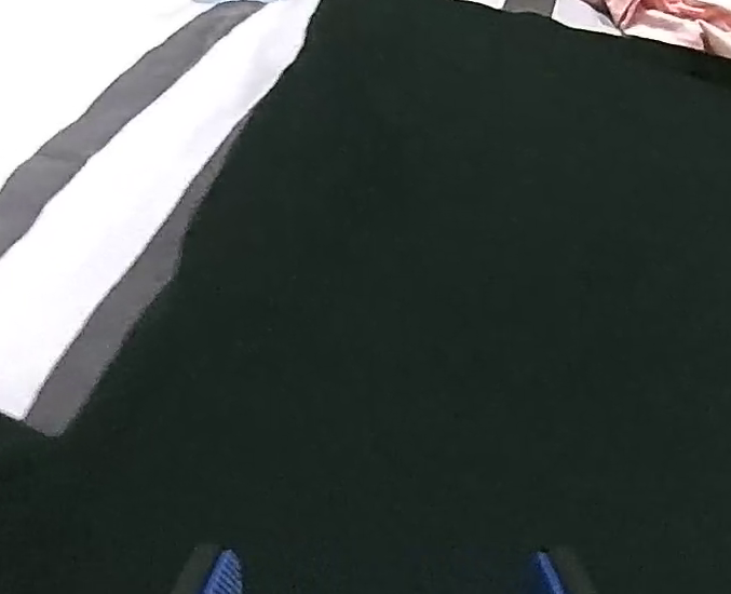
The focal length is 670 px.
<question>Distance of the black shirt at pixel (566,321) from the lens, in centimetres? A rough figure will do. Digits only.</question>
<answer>26</answer>
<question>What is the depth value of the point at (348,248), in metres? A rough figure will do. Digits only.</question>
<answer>0.27</answer>
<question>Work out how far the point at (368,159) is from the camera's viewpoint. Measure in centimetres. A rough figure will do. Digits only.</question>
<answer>31</answer>
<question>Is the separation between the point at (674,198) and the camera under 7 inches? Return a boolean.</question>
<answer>False</answer>
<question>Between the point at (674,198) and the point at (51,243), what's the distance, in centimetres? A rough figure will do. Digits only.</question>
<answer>31</answer>
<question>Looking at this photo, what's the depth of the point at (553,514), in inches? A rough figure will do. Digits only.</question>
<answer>8</answer>
